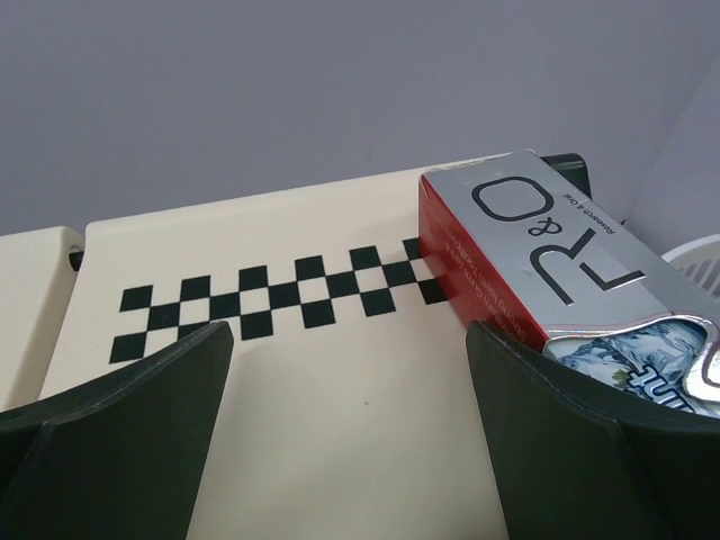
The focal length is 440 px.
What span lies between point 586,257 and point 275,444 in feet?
0.370

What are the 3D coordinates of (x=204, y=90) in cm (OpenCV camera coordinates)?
(-11.8, -13.8, 32.6)

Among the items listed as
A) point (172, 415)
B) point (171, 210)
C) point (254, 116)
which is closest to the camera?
point (172, 415)

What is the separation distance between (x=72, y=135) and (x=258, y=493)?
0.299 metres

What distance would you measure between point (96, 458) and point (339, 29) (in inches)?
13.72

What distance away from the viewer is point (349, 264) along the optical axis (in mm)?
191

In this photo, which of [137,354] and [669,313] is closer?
[669,313]

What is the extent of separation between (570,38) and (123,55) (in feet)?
1.408

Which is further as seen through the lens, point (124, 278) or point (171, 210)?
point (171, 210)

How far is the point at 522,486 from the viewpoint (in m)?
0.095

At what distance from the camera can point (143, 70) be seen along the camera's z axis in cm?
30.1

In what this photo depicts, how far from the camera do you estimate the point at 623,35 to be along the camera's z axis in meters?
0.495

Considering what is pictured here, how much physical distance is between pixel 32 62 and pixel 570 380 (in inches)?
13.68

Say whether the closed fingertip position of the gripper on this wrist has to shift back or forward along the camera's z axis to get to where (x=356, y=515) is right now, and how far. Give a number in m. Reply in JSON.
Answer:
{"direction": "back", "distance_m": 0.023}

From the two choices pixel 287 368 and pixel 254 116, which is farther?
pixel 254 116

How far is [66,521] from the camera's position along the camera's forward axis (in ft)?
0.235

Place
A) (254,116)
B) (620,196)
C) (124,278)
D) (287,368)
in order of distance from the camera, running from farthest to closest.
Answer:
(620,196), (254,116), (124,278), (287,368)

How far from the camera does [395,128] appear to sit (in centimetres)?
42.8

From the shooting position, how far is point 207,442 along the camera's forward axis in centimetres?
13.0

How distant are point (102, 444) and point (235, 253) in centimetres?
12.4

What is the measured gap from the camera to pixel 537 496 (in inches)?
3.39

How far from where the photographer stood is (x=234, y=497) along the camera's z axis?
0.131 meters

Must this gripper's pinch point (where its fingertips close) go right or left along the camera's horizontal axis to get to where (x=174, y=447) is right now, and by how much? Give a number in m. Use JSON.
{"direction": "left", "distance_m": 0.040}

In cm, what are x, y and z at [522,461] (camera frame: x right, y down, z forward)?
(3.4, 4.0, 9.4)

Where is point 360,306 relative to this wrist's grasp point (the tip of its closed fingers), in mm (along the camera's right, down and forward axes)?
(5, -6, 28)

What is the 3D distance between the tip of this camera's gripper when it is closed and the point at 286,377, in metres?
0.029

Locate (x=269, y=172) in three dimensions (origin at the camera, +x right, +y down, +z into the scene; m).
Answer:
(-0.084, -0.092, 0.394)
